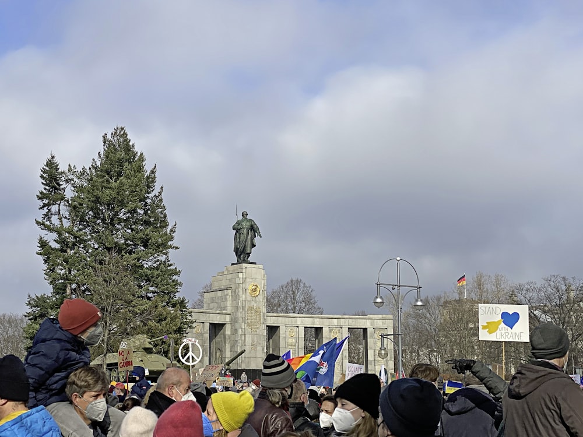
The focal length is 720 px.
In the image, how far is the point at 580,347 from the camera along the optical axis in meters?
59.8

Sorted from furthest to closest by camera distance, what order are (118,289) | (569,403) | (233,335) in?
1. (233,335)
2. (118,289)
3. (569,403)

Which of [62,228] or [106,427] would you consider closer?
[106,427]

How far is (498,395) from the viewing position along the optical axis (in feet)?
20.6

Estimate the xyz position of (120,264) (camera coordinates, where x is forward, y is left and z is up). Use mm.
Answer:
(45000, 10733, -2907)

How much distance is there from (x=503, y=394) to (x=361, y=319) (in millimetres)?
57628

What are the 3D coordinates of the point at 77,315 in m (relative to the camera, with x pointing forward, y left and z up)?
(5.50, 1.64, -0.74)

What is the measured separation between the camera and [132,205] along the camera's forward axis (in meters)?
48.5

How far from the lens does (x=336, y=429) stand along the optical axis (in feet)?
15.7

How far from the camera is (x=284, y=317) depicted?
59.6 meters

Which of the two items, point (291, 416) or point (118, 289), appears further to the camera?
point (118, 289)

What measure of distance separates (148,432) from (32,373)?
1487 millimetres

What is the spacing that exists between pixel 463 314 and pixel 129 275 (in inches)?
1282

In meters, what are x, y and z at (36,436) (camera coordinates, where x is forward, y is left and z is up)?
(4.21, 1.50, -1.28)

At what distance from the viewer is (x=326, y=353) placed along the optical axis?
20.2m

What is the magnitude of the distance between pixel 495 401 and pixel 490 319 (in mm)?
18976

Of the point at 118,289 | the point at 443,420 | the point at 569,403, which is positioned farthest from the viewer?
the point at 118,289

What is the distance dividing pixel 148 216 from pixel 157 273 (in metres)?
4.69

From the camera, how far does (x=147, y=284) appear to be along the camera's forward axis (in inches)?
1866

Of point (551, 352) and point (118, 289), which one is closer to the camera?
point (551, 352)

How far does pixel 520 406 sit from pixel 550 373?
0.32 meters

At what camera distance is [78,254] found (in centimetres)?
4612

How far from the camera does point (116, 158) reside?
164 feet
